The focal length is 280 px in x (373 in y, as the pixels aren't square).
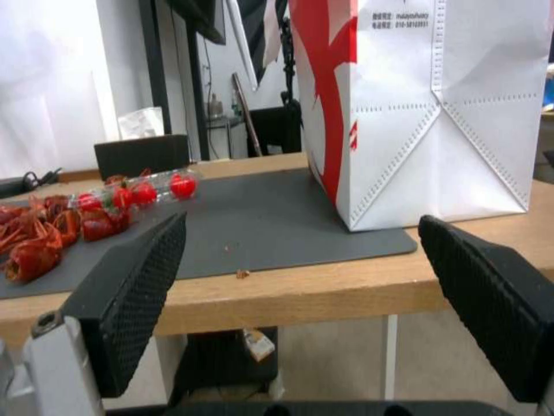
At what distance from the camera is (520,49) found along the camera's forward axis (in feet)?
0.861

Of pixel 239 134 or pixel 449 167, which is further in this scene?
pixel 239 134

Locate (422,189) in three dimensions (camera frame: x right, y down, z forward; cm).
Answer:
(14.9, -1.6, 28.8)

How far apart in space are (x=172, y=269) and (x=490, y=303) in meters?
0.106

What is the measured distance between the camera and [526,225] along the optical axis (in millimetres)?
272

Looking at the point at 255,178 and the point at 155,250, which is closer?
the point at 155,250

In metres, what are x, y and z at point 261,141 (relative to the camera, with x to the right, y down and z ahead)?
(-0.171, -0.532, 2.899)

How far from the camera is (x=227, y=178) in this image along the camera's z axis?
2.067 feet

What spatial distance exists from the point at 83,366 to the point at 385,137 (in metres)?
0.275

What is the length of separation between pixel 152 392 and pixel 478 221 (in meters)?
1.196

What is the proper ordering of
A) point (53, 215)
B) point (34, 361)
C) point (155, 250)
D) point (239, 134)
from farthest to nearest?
point (239, 134)
point (53, 215)
point (155, 250)
point (34, 361)

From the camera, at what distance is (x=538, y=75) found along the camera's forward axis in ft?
0.870

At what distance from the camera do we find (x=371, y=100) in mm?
271

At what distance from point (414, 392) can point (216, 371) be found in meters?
0.809

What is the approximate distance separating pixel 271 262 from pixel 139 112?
28.08 inches

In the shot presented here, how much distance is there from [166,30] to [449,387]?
1550 millimetres

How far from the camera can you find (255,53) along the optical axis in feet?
4.398

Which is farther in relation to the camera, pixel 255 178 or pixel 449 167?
pixel 255 178

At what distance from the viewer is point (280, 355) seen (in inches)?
53.78

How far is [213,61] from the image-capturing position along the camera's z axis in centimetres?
281.7

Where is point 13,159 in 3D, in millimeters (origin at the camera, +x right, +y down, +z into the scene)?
(-844, -122, 884)

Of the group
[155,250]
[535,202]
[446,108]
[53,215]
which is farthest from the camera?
[53,215]

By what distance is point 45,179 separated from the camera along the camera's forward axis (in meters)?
0.799
